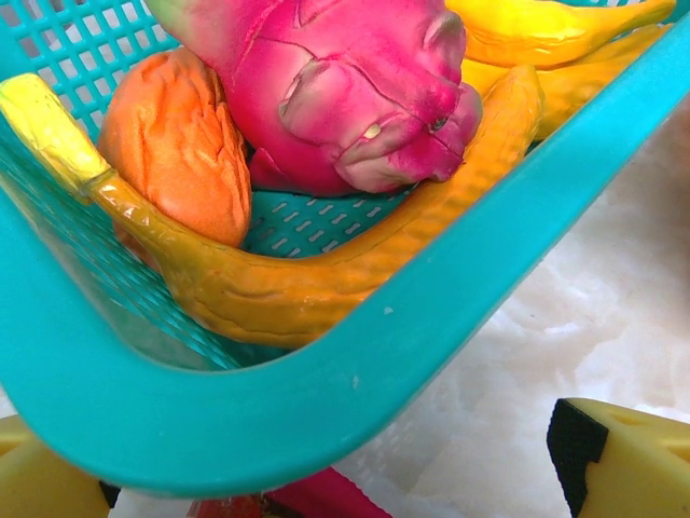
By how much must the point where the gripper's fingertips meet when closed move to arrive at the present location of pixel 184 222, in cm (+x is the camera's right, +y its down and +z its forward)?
(-5.0, -4.7, 4.1)

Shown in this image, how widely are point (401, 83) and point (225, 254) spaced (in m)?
0.084

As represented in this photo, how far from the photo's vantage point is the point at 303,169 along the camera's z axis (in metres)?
0.170

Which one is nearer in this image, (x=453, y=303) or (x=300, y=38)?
(x=453, y=303)

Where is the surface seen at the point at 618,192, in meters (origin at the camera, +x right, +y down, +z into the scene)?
(0.146, -0.036, 0.219)

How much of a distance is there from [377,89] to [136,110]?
0.284 feet

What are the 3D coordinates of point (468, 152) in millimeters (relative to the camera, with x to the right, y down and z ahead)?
(55, -46, 178)

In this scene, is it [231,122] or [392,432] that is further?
[231,122]

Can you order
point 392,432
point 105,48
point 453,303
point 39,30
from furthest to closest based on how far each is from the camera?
point 105,48 → point 39,30 → point 392,432 → point 453,303

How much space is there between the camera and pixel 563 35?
0.653 feet

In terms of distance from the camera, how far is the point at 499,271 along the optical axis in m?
0.061

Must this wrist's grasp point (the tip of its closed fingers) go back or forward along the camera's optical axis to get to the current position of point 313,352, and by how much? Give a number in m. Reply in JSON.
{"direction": "back", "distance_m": 0.040}

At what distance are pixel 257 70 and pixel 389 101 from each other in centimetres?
5.2

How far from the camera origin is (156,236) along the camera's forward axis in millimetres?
126

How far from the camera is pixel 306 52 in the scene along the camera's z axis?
0.149 meters

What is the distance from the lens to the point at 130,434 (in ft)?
0.156

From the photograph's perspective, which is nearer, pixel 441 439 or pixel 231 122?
pixel 441 439

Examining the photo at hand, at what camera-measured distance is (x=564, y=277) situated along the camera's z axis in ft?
0.613

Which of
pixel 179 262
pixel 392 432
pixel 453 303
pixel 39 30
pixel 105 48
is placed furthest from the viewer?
pixel 105 48

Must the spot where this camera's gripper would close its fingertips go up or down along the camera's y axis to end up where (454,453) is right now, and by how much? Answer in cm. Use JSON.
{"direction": "down", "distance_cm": 3.1}

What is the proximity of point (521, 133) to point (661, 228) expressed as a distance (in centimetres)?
8.8

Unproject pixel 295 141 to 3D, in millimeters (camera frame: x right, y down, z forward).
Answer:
(-16, -46, 160)

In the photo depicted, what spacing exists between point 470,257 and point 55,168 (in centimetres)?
11.7

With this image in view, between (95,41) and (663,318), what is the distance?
0.298 m

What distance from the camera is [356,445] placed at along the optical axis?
47mm

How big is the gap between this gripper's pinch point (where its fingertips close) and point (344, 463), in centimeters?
5.9

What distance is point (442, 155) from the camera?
0.162 metres
